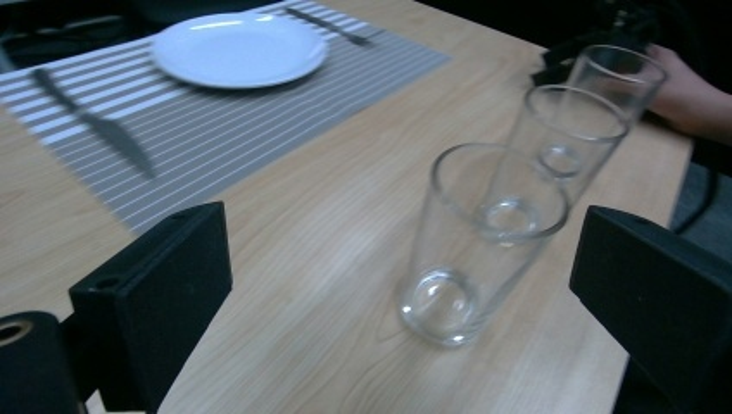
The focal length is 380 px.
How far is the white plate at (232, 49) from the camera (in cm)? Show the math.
Physical size ≈ 20.0 cm
Edge pixels: (152, 50), (327, 50)
Apparent size = 327 - 152 = 175 px
Depth = focal length × physical size / apparent size = 380 × 20.0 / 175 = 43.4 cm
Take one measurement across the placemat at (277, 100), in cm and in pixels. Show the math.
Physical size ≈ 45.2 cm
Edge pixels: (58, 156), (448, 57)
Apparent size = √((448 - 58)² + (156 - 57)²) = 402 px
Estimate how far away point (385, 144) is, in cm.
36.9
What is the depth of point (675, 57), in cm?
42.2
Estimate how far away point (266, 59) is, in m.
0.46
